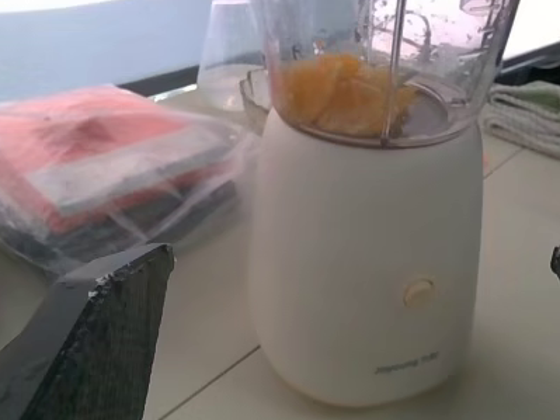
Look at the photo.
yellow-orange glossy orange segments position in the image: (341, 93)
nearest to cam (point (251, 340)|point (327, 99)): Point (327, 99)
